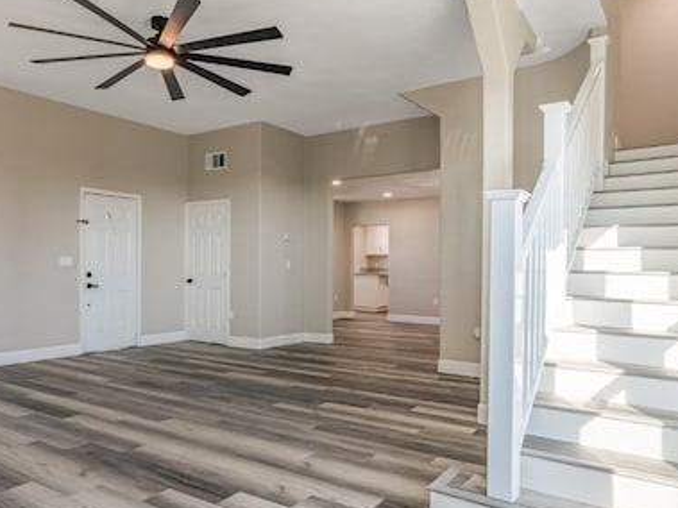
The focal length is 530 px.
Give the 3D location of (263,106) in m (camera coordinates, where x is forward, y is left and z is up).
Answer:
(6.54, 0.96, 1.82)

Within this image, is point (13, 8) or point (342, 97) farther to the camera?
point (342, 97)

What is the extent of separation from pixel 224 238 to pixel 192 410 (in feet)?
12.6

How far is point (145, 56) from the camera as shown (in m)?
3.73

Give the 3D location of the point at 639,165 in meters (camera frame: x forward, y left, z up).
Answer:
(4.85, -2.51, 0.74)

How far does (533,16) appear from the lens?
4.50 meters

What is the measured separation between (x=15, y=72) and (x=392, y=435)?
16.4 feet

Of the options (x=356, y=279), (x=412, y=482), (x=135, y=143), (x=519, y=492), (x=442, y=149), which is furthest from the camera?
(x=356, y=279)

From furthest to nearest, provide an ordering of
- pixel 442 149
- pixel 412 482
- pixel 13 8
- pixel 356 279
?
pixel 356 279
pixel 442 149
pixel 13 8
pixel 412 482

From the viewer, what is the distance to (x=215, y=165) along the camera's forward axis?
24.8 ft

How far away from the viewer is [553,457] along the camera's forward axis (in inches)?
88.6

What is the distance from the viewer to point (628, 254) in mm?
3582

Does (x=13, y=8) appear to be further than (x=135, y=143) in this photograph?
No

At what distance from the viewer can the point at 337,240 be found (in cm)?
1166

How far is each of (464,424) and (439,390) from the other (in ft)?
3.45

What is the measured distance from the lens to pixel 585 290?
3487 mm

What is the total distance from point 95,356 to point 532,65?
579 centimetres

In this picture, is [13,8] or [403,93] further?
[403,93]

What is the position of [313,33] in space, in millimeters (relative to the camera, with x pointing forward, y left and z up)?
(4547, 235, 1869)

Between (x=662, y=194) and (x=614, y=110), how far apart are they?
1.66 m

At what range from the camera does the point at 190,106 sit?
21.0ft

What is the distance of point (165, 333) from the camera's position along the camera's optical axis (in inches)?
290

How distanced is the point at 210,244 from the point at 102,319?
1866 millimetres
